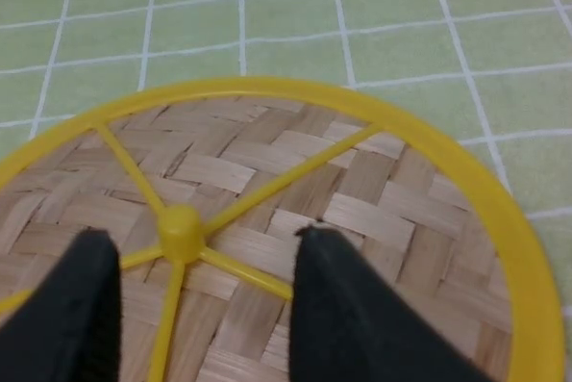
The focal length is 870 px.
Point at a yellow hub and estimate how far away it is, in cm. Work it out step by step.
Pixel: (181, 227)
Opposite edges: (181, 204), (181, 262)
Span in pixels = 262 − 204 = 58 px
Actual span ≈ 1.9 cm
Depth = focal length × actual span / span in pixels = 870 × 1.9 / 58 = 28.5 cm
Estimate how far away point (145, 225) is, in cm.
29.6
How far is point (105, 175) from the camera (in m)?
0.321
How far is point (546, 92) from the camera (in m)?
0.323
